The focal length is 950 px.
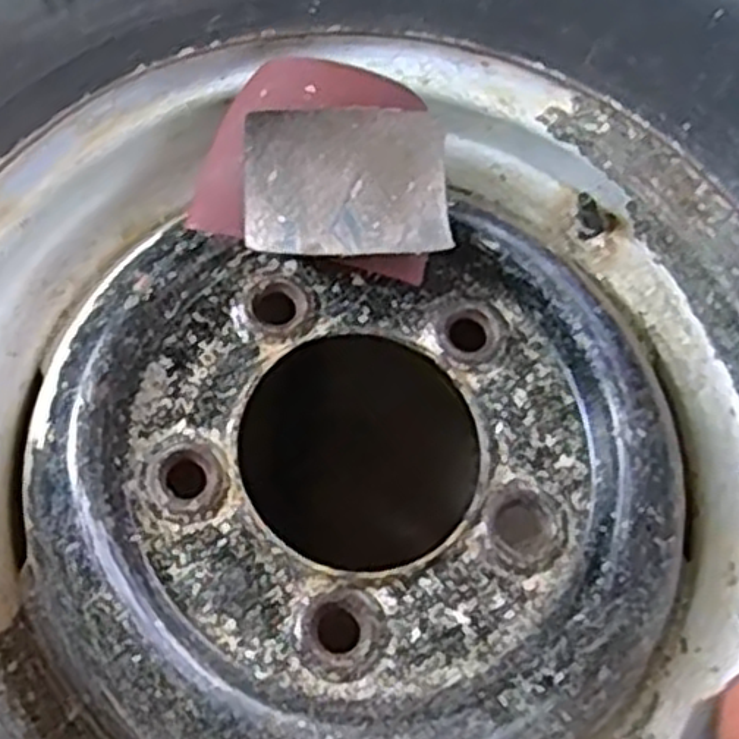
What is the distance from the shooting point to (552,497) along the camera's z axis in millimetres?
459

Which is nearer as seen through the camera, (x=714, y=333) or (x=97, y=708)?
(x=97, y=708)

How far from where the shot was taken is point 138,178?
1.637ft

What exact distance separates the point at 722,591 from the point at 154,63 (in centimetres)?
38.3

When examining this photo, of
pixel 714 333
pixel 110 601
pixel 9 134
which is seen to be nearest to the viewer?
pixel 110 601

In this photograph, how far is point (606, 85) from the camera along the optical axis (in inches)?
19.93

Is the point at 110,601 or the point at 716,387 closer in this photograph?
the point at 110,601

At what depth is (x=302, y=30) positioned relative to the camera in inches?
19.74

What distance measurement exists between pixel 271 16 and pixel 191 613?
30.7 centimetres

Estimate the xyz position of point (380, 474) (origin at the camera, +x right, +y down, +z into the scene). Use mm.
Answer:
(6, 64, 594)

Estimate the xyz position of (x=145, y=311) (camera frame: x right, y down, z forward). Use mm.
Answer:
(-109, -28, 453)

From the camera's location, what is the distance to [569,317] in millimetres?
475

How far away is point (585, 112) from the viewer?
509 millimetres

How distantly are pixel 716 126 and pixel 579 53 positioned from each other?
0.079 meters

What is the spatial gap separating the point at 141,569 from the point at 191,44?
0.269m

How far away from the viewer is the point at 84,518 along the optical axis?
41.3 cm

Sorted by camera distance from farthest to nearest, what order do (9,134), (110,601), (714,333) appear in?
(714,333) → (9,134) → (110,601)

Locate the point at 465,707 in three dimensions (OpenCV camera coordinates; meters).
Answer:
(0.038, 0.138, 0.409)

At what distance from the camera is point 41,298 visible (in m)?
0.484

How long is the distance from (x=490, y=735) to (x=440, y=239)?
219mm

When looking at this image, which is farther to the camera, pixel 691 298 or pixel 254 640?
pixel 691 298

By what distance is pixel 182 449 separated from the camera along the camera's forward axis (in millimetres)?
444

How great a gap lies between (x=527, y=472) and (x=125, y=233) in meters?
0.243
